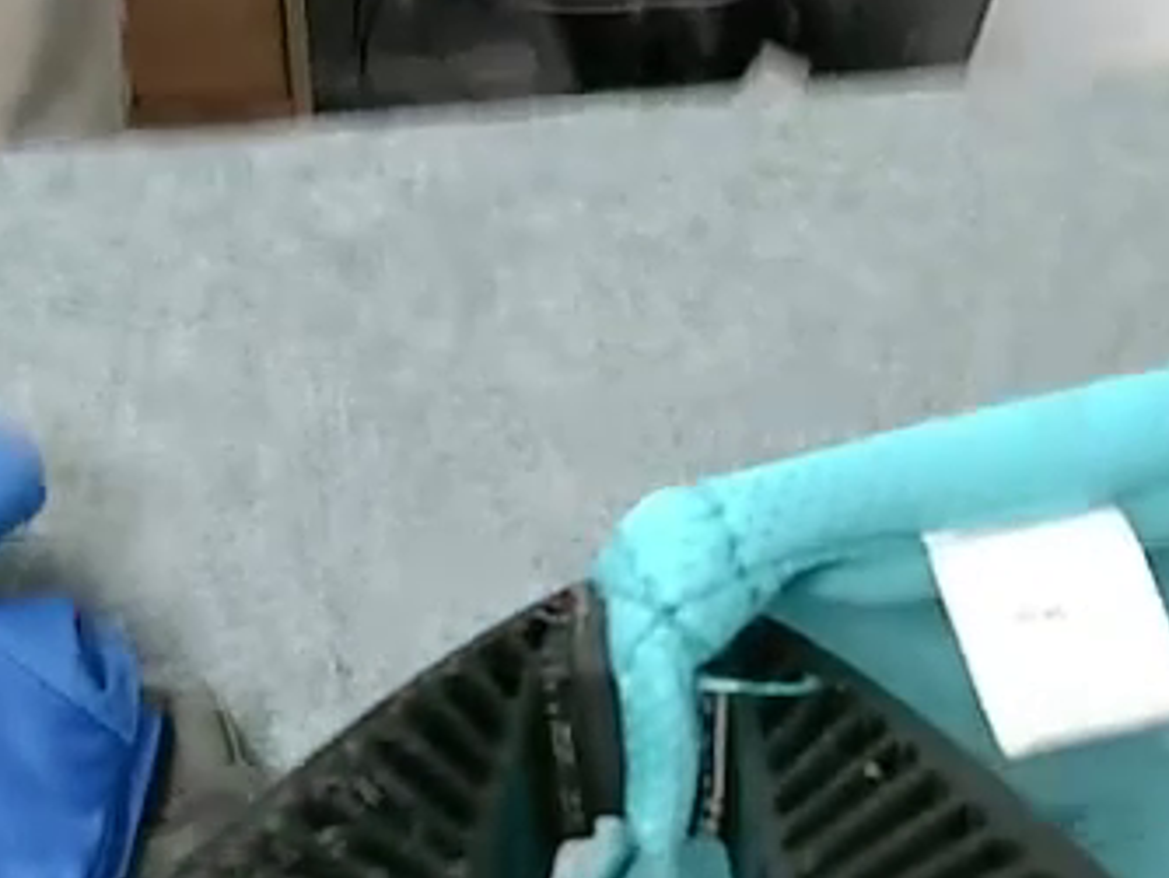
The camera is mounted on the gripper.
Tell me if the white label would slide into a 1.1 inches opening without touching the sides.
Yes.
